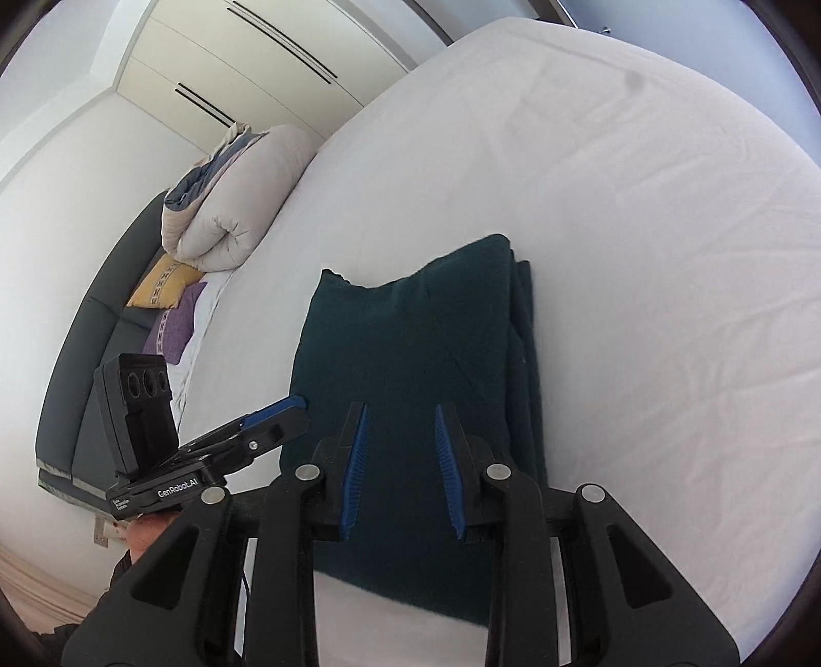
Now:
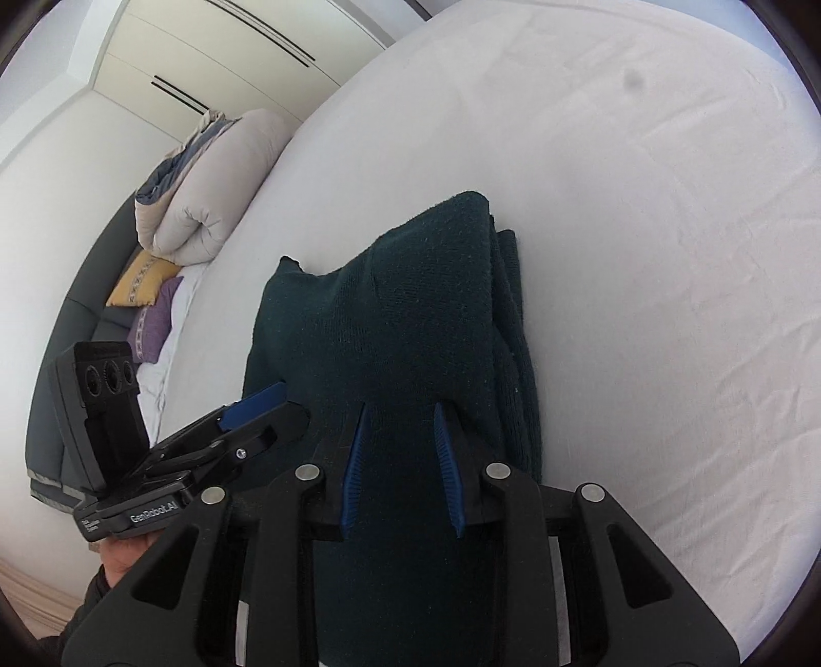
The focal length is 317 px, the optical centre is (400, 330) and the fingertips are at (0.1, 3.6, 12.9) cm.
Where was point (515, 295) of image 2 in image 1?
[528, 314]
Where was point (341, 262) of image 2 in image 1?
[383, 276]
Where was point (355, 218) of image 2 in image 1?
[393, 239]
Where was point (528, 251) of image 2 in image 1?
[540, 279]
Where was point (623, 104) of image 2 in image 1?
[617, 161]
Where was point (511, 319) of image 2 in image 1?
[524, 335]
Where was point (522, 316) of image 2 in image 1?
[532, 331]
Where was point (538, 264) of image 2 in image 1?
[547, 288]
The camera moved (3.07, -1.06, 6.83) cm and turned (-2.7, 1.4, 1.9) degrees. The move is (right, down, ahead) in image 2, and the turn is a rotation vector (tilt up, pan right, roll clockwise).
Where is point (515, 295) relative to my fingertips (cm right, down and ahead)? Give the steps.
In image 1: (528, 314)
Lens distortion: small
Corrected for the turn = (528, 314) rotated by (2.7, -1.4, -1.9) degrees = (519, 295)
Parallax in x = 519 - 515 = 4 px, too small to triangulate
Depth by eye: about 15.8 cm
Right of the camera: about 6.0 cm
Down from the camera: about -1.8 cm
From the fingertips = (right, down, depth) - fingertips = (6.0, -1.8, 15.8) - (0.1, 3.6, 12.9) = (5.9, -5.4, 2.9) cm
Would the fingertips close on that exact spot? no
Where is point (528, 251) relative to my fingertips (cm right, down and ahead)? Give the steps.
In image 1: (540, 279)
Lens distortion: small
Corrected for the turn = (540, 279) rotated by (2.7, -1.4, -1.9) degrees = (530, 260)
Parallax in y = 260 - 251 = 9 px, too small to triangulate
Depth by eye: about 16.7 cm
Right of the camera: about 7.3 cm
Down from the camera: about -4.5 cm
From the fingertips = (right, down, depth) - fingertips = (7.3, -4.5, 16.7) - (0.1, 3.6, 12.9) = (7.2, -8.1, 3.8) cm
Would the fingertips close on that exact spot? no
